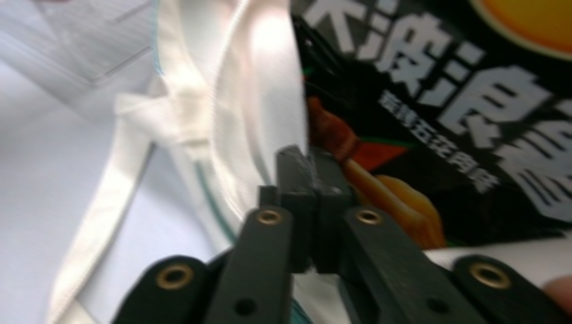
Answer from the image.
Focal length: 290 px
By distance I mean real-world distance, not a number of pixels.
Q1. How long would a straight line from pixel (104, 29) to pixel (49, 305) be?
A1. 27cm

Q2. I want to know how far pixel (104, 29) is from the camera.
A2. 30cm

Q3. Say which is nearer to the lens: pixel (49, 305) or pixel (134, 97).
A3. pixel (49, 305)

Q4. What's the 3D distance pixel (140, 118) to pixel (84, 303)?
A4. 12cm

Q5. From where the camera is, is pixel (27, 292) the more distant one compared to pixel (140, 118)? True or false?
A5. false

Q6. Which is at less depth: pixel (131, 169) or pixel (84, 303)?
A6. pixel (84, 303)

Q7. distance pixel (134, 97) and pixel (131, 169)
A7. 7cm

